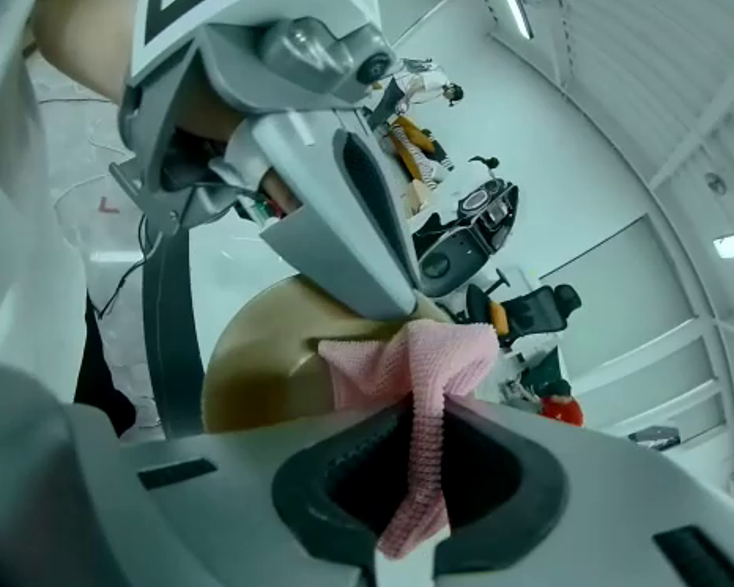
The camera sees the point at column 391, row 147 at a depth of 3.4 m.
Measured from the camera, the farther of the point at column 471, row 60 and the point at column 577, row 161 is the point at column 471, row 60.
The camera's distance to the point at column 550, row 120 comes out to 2.1 m.
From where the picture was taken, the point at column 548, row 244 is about 2.5 m away.
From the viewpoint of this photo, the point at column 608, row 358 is 2.1 m away.
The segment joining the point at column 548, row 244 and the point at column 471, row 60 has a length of 3.4 m.
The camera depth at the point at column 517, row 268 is 2.5 m.
